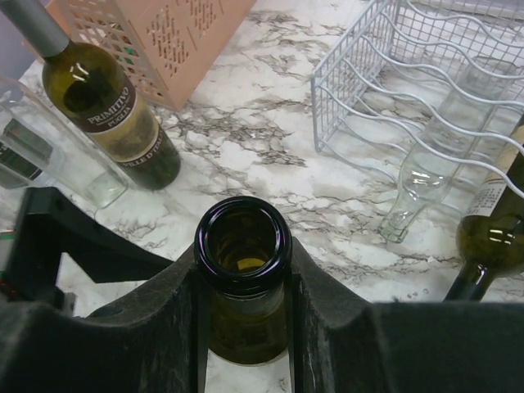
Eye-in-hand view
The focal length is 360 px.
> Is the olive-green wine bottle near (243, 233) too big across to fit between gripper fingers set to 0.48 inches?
yes
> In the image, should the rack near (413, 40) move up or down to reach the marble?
down
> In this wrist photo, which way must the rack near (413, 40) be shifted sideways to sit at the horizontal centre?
left
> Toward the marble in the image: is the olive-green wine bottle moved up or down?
up
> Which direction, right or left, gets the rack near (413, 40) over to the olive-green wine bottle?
left
